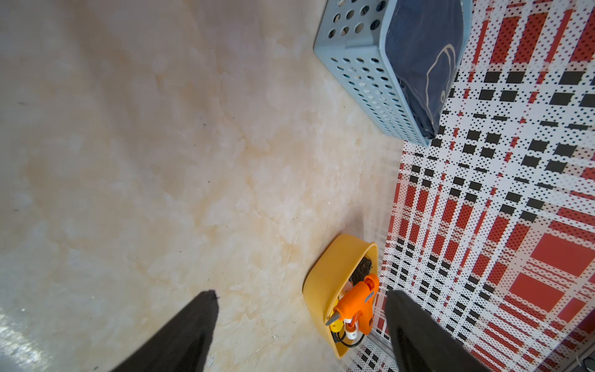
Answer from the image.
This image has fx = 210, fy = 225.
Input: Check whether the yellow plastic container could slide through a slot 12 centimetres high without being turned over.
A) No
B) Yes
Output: B)
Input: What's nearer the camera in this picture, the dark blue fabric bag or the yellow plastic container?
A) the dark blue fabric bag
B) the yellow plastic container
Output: A)
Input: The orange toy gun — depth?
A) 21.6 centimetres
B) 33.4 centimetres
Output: B)
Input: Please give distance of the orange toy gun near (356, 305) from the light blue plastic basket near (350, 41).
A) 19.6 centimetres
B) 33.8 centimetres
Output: B)
